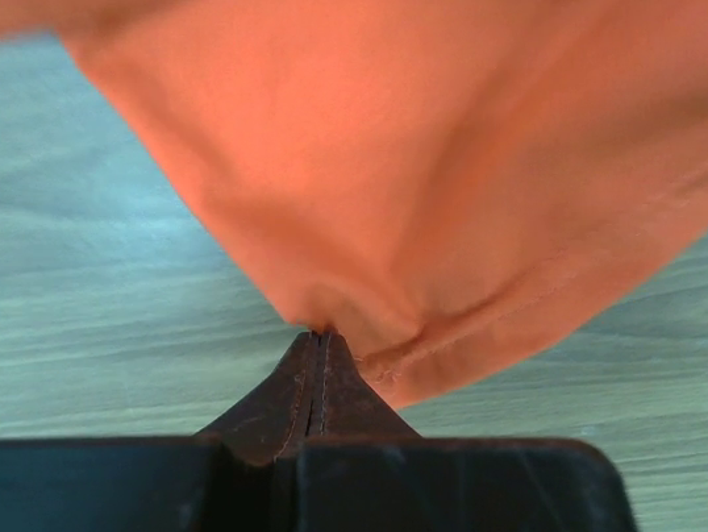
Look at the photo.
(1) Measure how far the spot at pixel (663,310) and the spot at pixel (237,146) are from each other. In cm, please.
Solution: 13.9 cm
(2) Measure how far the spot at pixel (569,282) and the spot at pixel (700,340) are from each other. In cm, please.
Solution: 5.7 cm
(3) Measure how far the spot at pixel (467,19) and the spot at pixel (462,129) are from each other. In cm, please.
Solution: 2.6 cm
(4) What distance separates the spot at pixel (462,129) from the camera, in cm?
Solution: 13.6 cm
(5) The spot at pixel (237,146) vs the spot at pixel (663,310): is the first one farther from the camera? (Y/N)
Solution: N
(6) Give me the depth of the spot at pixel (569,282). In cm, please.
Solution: 15.4 cm
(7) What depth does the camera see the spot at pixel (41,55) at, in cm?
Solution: 12.1 cm
